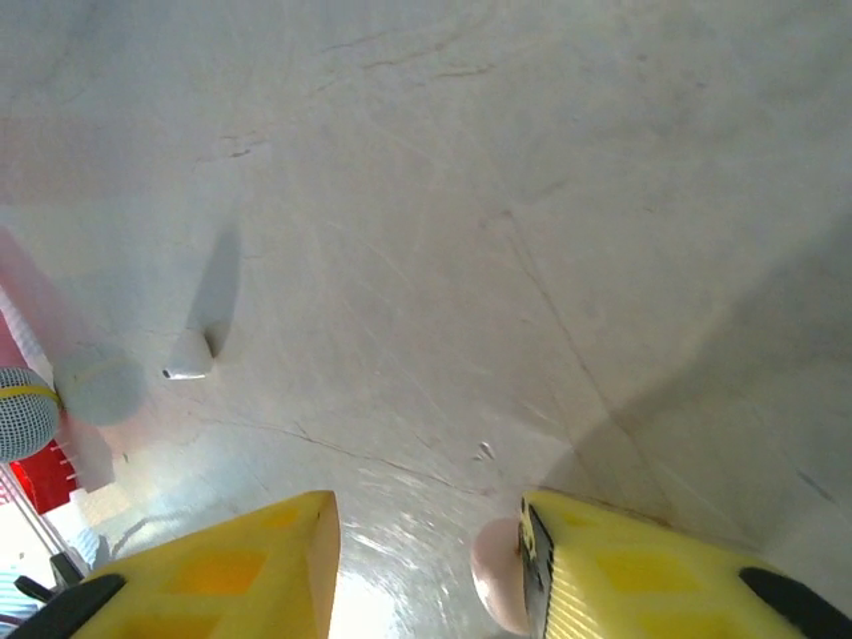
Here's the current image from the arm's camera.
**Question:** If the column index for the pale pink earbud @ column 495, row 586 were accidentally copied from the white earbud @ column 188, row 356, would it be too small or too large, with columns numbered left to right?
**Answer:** too small

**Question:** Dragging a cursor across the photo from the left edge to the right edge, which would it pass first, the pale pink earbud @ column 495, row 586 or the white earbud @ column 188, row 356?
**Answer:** the white earbud

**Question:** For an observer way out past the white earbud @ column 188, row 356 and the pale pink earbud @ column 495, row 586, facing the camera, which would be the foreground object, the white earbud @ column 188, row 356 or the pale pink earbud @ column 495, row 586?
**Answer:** the white earbud

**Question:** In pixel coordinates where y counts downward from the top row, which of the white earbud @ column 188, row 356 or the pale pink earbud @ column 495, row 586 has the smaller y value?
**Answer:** the white earbud

